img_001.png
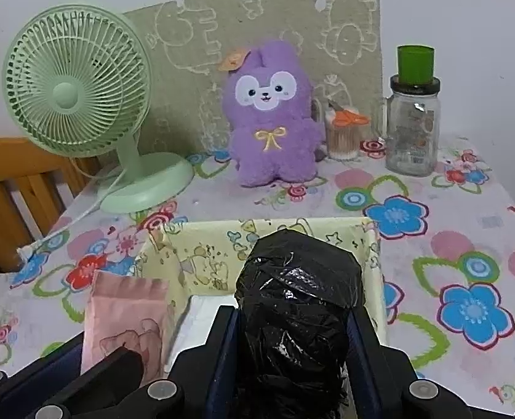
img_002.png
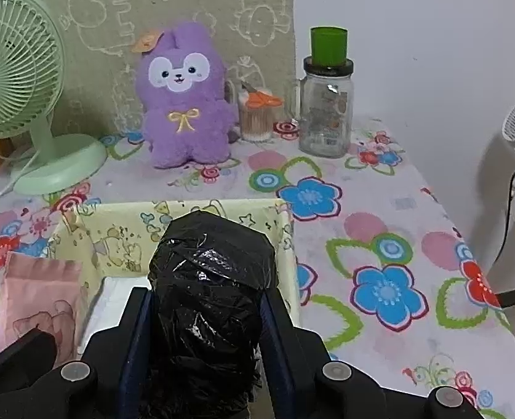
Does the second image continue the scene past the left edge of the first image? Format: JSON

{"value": "no"}

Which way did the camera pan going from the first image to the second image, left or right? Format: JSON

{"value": "right"}

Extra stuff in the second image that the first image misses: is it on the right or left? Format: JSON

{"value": "right"}

